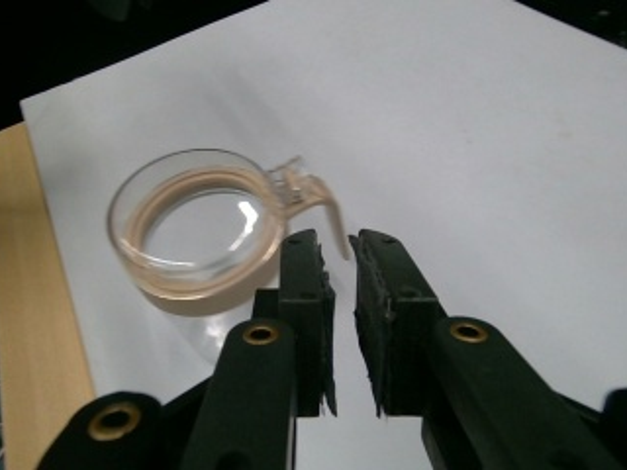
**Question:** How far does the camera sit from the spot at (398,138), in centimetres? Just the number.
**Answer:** 35.3

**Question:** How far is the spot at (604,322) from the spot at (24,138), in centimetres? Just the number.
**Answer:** 50.9

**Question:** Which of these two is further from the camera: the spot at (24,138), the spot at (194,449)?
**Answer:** spot at (24,138)

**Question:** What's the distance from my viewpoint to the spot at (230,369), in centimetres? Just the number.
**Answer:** 6.2

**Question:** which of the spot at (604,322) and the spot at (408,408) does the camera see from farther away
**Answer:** spot at (604,322)

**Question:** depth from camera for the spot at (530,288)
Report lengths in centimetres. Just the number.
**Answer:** 26.4

